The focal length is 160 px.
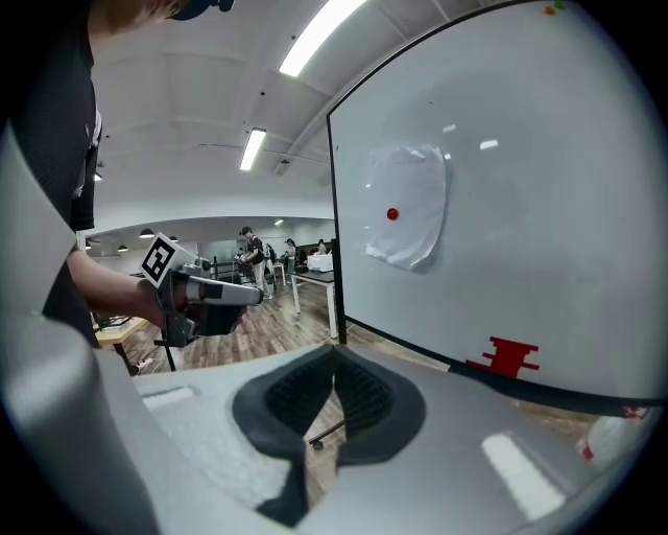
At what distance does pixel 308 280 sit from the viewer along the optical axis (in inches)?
90.90

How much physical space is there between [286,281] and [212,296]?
5.18 m

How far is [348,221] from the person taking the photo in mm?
556

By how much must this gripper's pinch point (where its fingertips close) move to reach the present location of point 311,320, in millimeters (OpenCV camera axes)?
(-381, 865, 2441)

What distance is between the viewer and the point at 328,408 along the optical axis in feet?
3.23

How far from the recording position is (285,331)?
86.07 inches

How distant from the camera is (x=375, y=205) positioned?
1.457 feet

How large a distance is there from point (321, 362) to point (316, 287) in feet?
15.43

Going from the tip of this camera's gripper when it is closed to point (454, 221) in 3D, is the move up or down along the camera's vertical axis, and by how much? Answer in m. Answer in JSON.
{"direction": "up", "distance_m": 0.146}

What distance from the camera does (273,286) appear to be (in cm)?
440.7

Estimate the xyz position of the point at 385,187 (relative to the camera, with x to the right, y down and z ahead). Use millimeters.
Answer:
(142, -217, 401)

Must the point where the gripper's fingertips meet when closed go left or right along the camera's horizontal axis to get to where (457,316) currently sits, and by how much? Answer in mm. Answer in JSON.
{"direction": "right", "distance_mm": 279}

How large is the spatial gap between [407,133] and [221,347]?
2615 mm

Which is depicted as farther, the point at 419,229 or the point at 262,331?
the point at 262,331

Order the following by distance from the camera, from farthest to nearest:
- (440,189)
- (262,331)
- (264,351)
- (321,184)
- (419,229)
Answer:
(321,184), (262,331), (264,351), (419,229), (440,189)

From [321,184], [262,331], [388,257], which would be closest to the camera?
[388,257]

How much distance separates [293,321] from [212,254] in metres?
3.90

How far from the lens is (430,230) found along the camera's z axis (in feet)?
1.03

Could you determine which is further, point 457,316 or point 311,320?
point 311,320

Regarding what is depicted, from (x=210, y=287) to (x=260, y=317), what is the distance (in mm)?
2995

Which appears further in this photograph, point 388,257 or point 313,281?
point 313,281

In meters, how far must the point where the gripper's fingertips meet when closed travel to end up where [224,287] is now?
0.17

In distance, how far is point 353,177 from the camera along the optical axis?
0.50m

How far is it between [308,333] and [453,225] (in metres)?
2.19

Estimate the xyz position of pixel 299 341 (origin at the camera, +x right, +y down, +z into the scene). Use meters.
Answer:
(-0.465, 0.987, 1.915)

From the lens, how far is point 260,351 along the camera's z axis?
168.0 centimetres

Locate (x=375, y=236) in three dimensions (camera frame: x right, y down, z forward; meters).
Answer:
(0.120, -0.086, 0.454)
